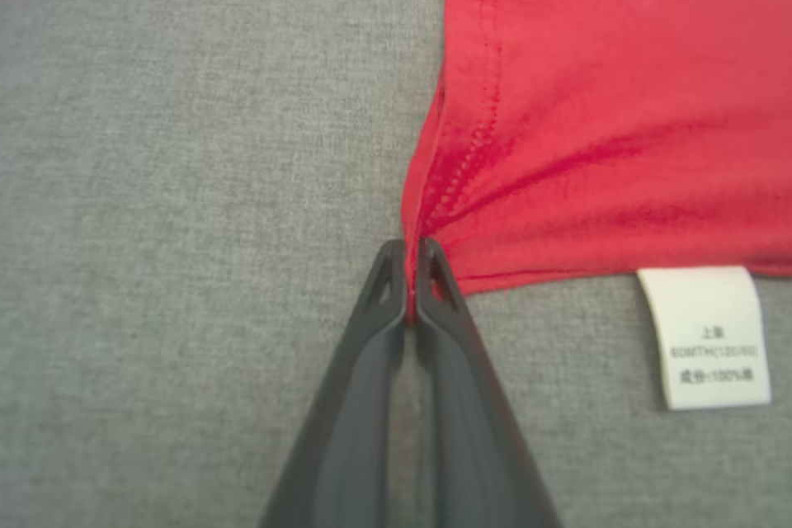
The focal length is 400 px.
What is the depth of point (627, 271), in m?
0.102
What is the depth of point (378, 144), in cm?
11.3
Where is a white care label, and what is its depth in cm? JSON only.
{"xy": [704, 337], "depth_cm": 9.1}
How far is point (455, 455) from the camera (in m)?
0.058
